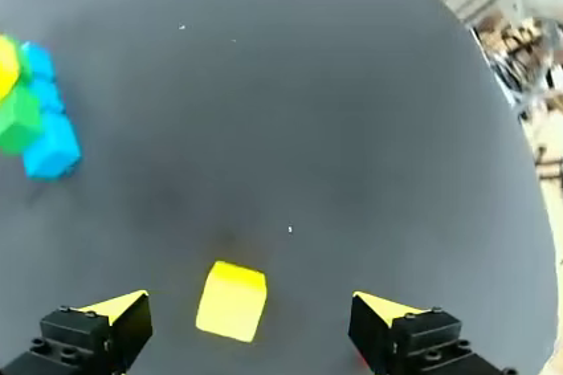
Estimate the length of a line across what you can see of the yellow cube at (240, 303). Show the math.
True size ≈ 2.9 cm
Opposite edges: (203, 293), (261, 309)
Size in pixels = sqrt((261 - 203)^2 + (309 - 293)^2) = 60 px
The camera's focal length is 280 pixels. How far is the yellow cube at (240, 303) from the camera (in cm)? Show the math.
Distance from the camera = focal length * true size / size in pixels = 280 * 2.9 / 60 = 13.5 cm
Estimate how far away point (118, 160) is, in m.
0.164
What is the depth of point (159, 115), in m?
0.164
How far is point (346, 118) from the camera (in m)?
0.162
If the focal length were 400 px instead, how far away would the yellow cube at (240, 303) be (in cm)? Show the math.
Distance from the camera = focal length * true size / size in pixels = 400 * 2.9 / 60 = 19.3 cm
